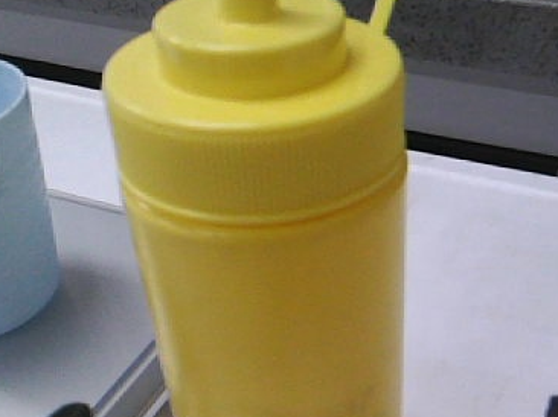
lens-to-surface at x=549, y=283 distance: 13in
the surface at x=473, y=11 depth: 15in
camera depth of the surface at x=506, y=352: 12in
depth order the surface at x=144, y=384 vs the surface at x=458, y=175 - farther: the surface at x=458, y=175
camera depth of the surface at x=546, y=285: 13in
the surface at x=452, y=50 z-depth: 16in
